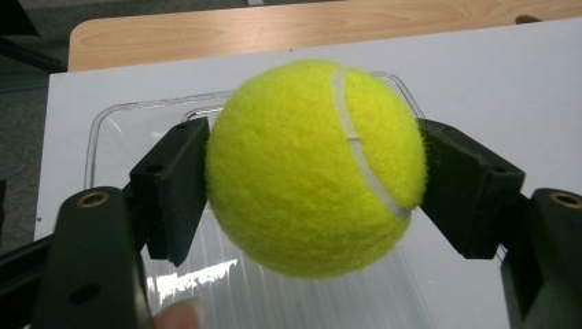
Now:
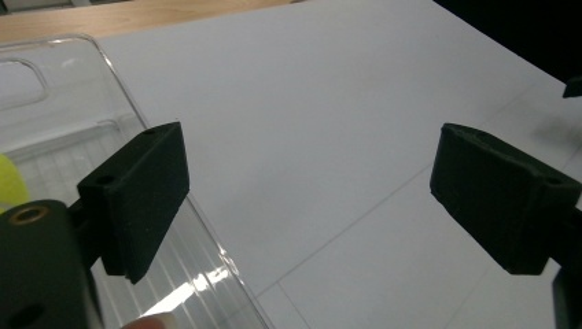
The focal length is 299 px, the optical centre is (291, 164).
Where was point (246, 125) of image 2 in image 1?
hidden
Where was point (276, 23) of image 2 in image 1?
[512, 50]
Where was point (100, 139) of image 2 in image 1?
hidden
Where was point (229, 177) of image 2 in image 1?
hidden
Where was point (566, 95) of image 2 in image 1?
out of view
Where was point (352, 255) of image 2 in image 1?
out of view
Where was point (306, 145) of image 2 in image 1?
hidden
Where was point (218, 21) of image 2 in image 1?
[446, 39]
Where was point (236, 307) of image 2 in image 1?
out of view
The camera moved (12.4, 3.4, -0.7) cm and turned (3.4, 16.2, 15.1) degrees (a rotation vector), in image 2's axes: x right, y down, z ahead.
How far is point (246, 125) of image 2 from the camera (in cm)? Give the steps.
Match in image 1: hidden, so can't triangulate
Depth by eye ≈ 27.2 cm
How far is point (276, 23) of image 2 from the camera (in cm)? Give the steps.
Match in image 1: (512, 50)
Lens distortion: small
Without the rotation = (512, 50) rotated by (-3.4, -16.2, -15.1) degrees = (371, 48)
Disparity in x = 371 - 276 = 95 px
Pixels from centre = 371 - 291 = 80 px
Depth = (focal length × move right - pixels from centre × move ahead) / disparity = (299 × 12.4 - 80 × (-0.7)) / 95 = (3707.6 - (-56)) / 95 = 3763.6 / 95 = 39.6 cm
